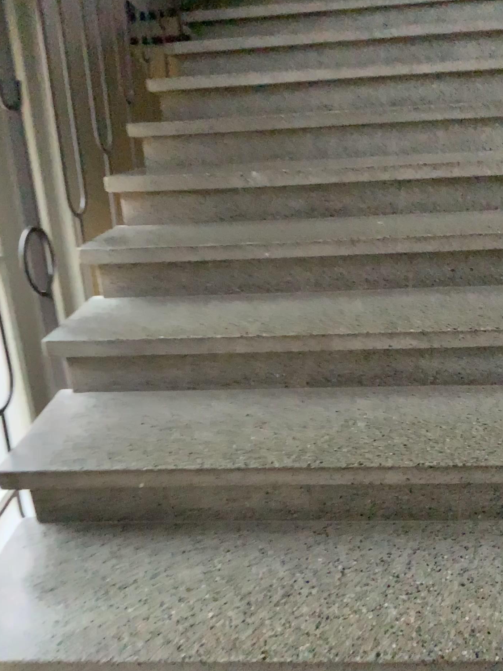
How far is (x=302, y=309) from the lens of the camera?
56.9 inches

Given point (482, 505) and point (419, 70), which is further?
point (419, 70)

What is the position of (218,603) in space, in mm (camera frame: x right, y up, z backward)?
(-59, -477, -1037)

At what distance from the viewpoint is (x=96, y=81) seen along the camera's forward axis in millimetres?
2752

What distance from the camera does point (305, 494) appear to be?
123cm

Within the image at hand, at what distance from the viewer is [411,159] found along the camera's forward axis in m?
1.91

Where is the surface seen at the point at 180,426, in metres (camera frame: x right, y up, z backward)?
(-0.16, -0.21, -1.32)

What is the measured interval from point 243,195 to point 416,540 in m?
1.23

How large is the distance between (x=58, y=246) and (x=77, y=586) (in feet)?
4.79

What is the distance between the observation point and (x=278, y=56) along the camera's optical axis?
2.66 m

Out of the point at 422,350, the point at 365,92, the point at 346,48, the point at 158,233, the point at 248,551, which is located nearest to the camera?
the point at 248,551

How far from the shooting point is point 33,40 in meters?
2.17

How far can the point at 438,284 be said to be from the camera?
5.39 ft

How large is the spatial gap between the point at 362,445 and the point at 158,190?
3.71 feet

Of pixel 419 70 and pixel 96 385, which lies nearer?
pixel 96 385

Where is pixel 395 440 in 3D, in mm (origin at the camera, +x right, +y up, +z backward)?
(302, -219, -1218)

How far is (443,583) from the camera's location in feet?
3.48

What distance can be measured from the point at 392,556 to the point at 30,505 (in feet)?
2.55

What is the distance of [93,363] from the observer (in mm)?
1486

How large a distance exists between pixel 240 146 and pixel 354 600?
1.62 m

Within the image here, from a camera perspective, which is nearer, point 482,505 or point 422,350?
point 482,505

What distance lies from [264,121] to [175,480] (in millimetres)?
1433

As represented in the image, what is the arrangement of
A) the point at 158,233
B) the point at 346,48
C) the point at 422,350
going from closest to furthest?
the point at 422,350 < the point at 158,233 < the point at 346,48
